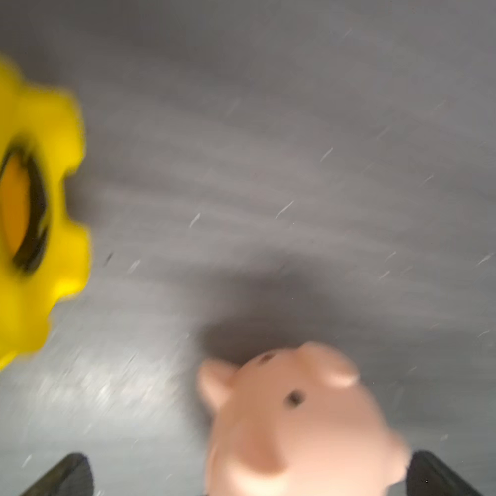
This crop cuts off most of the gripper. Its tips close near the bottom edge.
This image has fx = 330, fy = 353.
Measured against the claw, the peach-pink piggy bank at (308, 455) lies right.
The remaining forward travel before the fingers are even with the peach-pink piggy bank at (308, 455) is 4.1 cm.
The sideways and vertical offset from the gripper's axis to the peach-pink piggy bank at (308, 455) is 3.0 cm right and 4.7 cm down.
